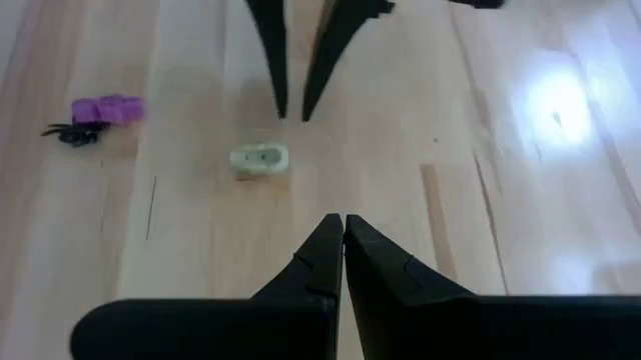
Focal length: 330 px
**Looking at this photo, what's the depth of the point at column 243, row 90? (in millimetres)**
216 millimetres

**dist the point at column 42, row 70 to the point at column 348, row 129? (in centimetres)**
19.1 centimetres

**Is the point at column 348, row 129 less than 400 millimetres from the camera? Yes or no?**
yes

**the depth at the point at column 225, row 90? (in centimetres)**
21.4 centimetres

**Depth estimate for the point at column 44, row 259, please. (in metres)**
0.162 metres

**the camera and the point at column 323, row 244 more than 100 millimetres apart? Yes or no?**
no

